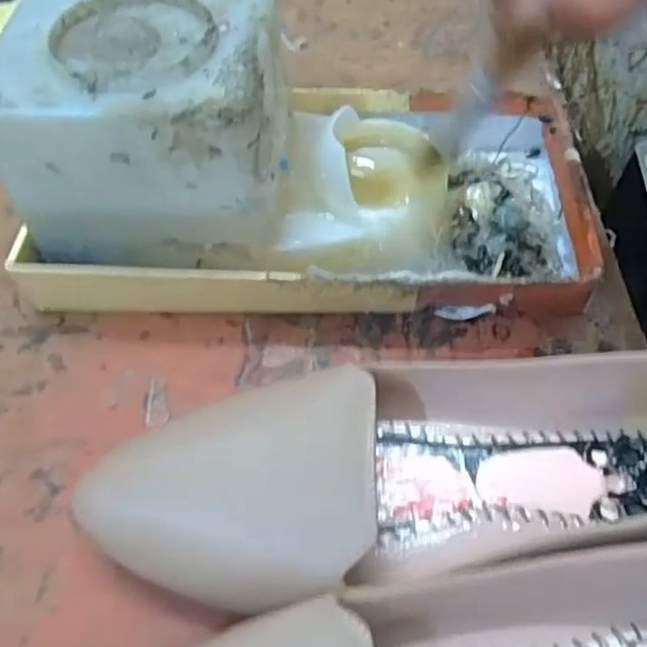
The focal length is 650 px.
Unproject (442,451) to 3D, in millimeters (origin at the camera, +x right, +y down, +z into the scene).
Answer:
(52, 54, 282)

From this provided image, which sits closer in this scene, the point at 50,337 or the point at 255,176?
the point at 255,176

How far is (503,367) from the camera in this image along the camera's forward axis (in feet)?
0.86

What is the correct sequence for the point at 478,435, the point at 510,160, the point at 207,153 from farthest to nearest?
1. the point at 510,160
2. the point at 478,435
3. the point at 207,153

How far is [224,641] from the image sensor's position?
22.3 cm

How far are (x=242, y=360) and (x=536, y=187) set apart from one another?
7.70 inches

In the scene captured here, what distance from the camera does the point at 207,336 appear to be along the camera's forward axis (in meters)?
0.33

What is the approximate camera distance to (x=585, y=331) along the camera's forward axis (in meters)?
0.32

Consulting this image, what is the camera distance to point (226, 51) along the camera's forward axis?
262mm

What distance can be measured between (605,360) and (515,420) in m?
0.05

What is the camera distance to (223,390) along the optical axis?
1.041 ft

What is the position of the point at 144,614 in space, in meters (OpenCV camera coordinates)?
(-0.066, 0.108, 0.263)

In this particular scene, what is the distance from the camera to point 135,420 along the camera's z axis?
1.016 ft

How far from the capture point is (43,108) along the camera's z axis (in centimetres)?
25.1

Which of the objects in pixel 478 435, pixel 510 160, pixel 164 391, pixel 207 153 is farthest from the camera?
pixel 510 160

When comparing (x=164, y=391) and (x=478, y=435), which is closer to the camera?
(x=478, y=435)

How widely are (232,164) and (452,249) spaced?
0.13 m

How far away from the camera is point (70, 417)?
1.023 feet

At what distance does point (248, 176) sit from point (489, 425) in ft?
0.49

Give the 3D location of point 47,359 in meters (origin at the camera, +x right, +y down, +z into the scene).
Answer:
(-0.131, 0.015, 0.327)

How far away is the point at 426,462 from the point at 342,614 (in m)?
0.08

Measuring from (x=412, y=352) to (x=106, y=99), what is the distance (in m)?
0.17
